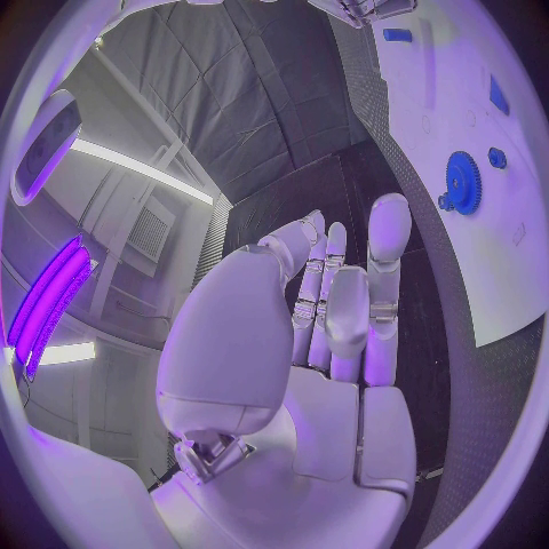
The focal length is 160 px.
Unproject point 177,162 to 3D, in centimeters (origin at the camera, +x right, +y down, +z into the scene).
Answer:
(-144.9, -131.1, 176.8)

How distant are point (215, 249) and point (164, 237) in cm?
80.7

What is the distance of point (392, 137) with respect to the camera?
234 mm

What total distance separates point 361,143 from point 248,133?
77.2 cm

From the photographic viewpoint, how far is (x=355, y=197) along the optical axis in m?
0.733

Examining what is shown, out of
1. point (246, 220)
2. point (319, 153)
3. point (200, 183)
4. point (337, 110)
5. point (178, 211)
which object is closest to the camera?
point (337, 110)

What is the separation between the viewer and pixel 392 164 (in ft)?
0.901

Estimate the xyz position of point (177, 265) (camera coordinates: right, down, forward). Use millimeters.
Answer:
(-1121, -84, 1539)

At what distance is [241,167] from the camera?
1109 millimetres

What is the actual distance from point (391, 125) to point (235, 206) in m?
1.359

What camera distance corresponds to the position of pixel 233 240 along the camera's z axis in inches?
46.91

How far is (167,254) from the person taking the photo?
4.920ft

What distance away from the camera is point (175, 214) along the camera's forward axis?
163.1cm

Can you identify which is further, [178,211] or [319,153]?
[178,211]

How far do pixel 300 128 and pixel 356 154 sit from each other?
1.269 feet

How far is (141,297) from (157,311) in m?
0.228

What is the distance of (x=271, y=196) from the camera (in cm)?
112.8

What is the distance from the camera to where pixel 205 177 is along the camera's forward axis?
2122 millimetres

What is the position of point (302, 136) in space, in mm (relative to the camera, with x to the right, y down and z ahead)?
(168, -740, 873)

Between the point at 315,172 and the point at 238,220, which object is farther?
the point at 238,220

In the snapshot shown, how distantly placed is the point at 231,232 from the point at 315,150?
0.833 m

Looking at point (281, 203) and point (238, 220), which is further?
point (238, 220)

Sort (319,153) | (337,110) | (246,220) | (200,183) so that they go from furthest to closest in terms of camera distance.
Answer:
1. (200,183)
2. (246,220)
3. (319,153)
4. (337,110)
